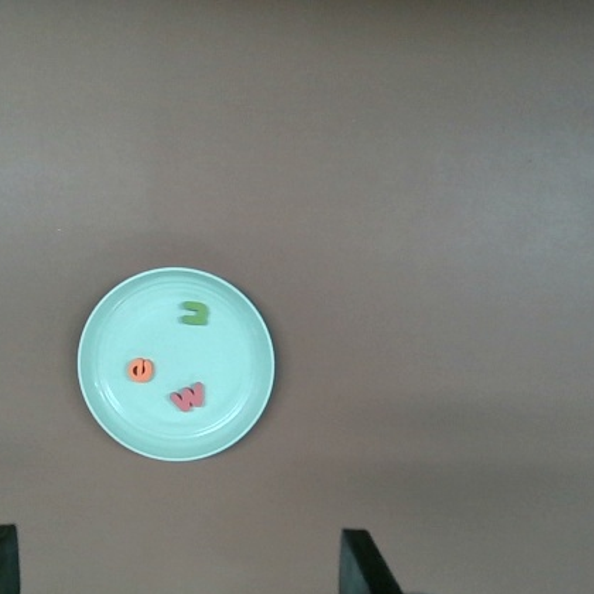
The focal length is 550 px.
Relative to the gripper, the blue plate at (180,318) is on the left.
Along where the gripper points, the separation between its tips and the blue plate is 40.9 centimeters.
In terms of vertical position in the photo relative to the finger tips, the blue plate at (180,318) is further up.
